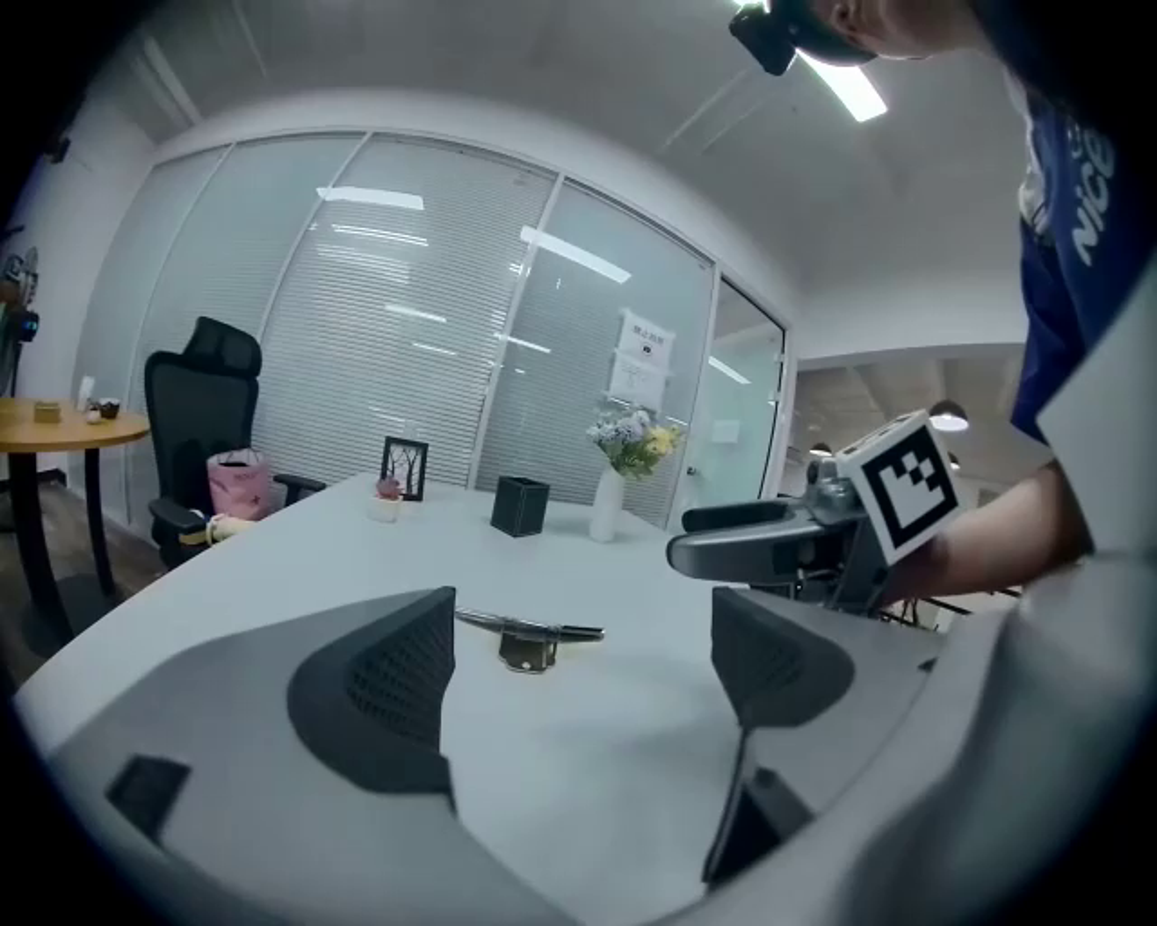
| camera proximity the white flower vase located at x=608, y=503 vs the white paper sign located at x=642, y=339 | The white flower vase |
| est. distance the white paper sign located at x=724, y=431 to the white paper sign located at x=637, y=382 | 823 mm |
